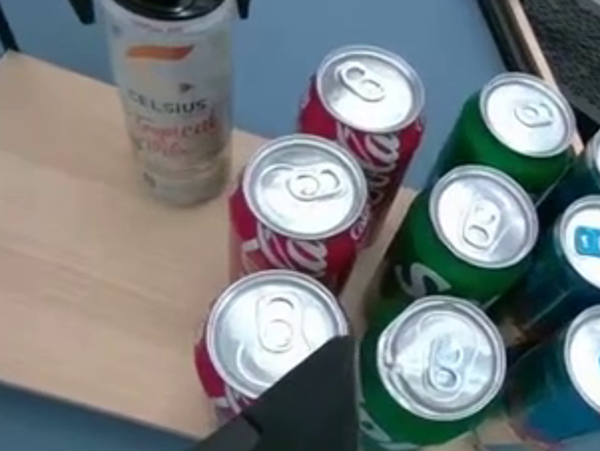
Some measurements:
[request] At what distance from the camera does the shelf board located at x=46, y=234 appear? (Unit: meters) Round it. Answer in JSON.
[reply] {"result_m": 0.40}
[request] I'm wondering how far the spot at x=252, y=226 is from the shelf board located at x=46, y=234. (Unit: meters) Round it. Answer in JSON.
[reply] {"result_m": 0.17}
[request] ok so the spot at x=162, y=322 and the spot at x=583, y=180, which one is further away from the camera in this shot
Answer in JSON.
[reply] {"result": "spot at x=162, y=322"}
